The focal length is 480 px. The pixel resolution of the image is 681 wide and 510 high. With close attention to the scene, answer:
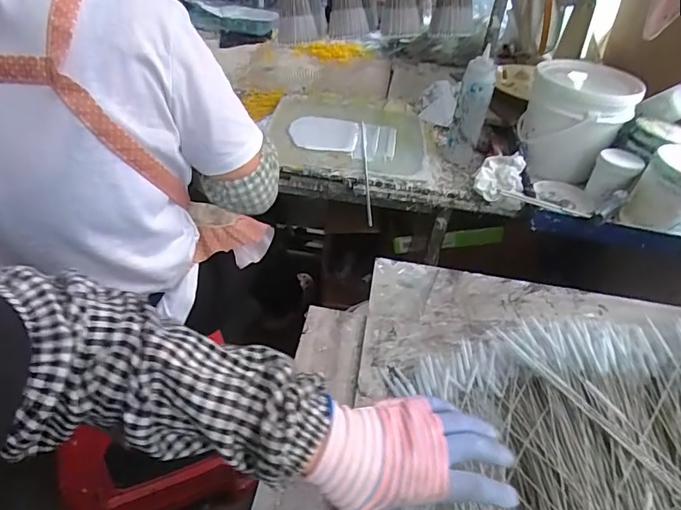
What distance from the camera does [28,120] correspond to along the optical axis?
1.511ft

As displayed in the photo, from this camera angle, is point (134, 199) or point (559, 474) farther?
point (134, 199)

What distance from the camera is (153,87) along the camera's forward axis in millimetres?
500

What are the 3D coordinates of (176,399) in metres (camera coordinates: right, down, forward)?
(-0.116, 0.103, 0.339)

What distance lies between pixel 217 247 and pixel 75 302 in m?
0.406

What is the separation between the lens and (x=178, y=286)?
677 mm

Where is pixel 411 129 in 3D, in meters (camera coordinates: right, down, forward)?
(0.157, -0.279, 1.059)

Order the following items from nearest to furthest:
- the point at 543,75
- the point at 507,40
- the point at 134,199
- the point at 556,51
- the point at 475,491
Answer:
1. the point at 475,491
2. the point at 134,199
3. the point at 543,75
4. the point at 556,51
5. the point at 507,40

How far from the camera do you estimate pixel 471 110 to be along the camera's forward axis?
87.6cm

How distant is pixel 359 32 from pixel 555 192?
0.522m

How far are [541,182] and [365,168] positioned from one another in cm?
32.8

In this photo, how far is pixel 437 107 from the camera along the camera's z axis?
1082 millimetres

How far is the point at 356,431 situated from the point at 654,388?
0.304 m

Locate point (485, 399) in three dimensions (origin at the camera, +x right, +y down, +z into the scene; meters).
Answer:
(0.149, 0.149, 0.492)

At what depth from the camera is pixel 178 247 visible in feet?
2.081

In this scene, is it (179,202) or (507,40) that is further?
(507,40)

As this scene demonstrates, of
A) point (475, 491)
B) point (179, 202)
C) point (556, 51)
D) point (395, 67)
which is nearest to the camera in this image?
point (475, 491)

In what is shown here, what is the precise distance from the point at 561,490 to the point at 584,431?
60 millimetres

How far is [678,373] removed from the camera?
17.63 inches

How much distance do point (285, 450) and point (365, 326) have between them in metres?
0.279

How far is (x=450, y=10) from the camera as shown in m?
0.907

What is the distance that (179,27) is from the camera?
51.9 centimetres

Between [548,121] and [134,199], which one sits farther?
[548,121]
